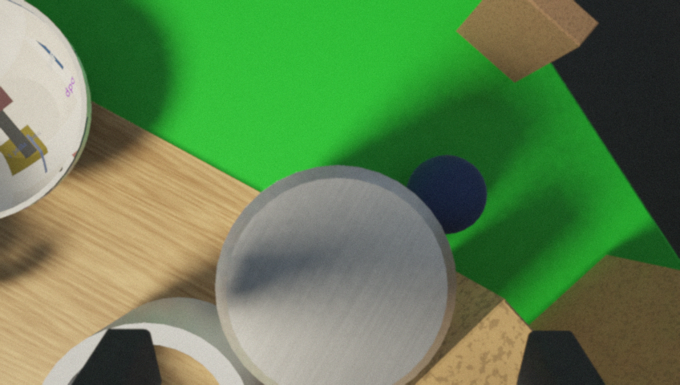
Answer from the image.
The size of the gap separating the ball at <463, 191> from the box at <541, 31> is 56 mm.
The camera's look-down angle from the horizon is 87 degrees.
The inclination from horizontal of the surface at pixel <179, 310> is 90 degrees.
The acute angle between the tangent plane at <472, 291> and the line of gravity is 0 degrees.
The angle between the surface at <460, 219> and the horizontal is 38 degrees.
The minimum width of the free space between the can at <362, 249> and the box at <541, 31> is 98 mm.
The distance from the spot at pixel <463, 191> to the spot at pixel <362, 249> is 92 mm.
